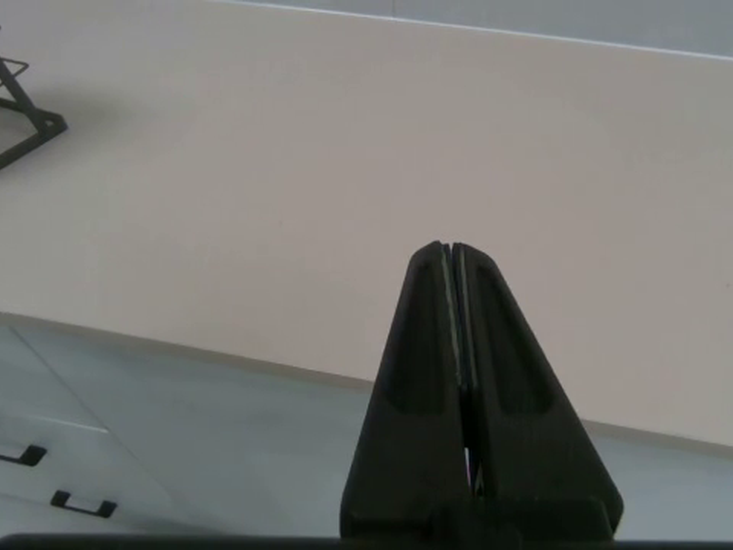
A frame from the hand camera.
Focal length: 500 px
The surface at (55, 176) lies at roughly 50 centimetres from the camera.
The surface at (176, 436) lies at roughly 56 centimetres from the camera.
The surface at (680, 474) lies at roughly 34 centimetres from the camera.
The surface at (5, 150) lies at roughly 52 centimetres from the camera.
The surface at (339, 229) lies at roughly 44 centimetres from the camera.
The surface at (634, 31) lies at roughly 67 centimetres from the camera.
